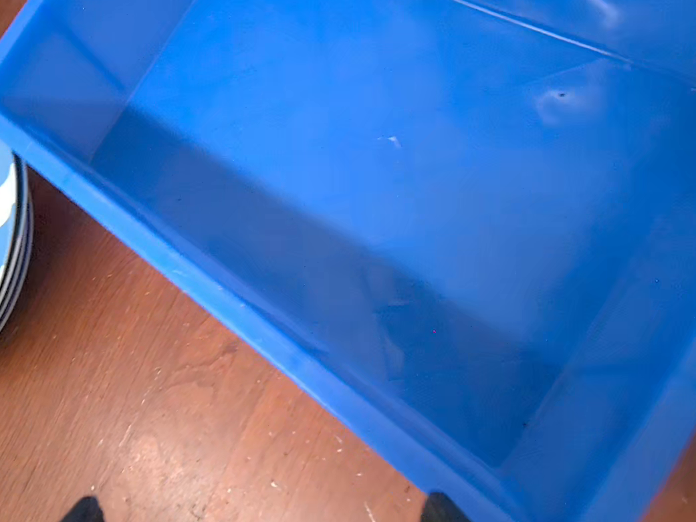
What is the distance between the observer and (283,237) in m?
0.278

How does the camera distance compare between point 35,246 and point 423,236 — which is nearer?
point 423,236

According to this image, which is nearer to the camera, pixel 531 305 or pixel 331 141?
pixel 531 305

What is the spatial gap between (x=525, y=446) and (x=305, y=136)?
0.203 metres

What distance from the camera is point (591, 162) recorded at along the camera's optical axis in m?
0.266

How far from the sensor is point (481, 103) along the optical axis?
0.927 feet

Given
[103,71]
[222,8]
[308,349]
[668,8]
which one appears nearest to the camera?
[308,349]

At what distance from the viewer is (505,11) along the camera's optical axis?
0.290 metres

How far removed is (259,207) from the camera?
0.285 m

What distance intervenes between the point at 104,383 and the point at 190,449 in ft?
0.247

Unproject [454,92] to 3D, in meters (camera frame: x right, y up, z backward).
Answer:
(0.060, 0.094, -0.286)

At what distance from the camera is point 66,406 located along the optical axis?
27.6 centimetres

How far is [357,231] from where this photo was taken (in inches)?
10.77

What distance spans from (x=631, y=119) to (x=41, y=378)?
1.281 feet

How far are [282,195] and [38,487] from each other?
0.804 ft

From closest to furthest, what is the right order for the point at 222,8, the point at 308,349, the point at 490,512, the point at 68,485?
the point at 490,512, the point at 308,349, the point at 68,485, the point at 222,8

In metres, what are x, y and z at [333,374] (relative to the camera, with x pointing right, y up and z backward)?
(-0.007, -0.039, -0.167)

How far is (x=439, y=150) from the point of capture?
27.9 cm

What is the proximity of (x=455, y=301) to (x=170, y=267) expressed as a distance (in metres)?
0.153

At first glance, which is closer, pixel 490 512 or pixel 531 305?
pixel 490 512

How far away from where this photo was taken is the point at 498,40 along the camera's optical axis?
290 mm

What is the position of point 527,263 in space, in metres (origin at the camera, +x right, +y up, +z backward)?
(0.090, -0.001, -0.258)

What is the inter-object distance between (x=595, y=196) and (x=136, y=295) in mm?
276
